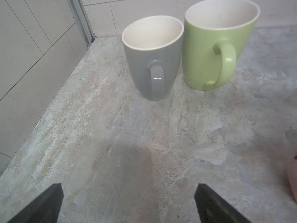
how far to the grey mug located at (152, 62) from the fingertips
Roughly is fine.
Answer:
130 mm
